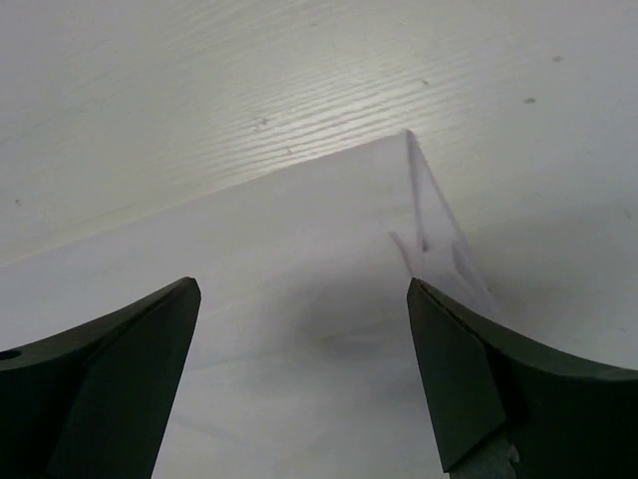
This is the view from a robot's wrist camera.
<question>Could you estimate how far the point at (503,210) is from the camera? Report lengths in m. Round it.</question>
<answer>The point at (503,210) sits about 0.20 m away.</answer>
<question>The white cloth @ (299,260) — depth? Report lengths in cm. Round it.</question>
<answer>The depth is 23 cm.</answer>
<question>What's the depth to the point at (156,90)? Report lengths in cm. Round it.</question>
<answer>It's roughly 23 cm from the lens.</answer>
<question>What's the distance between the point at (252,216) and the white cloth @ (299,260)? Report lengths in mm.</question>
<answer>Best guess: 38 mm.</answer>
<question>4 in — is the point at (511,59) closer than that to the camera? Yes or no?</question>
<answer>no</answer>
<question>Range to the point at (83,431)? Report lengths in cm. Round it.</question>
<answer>It's 8 cm away.</answer>
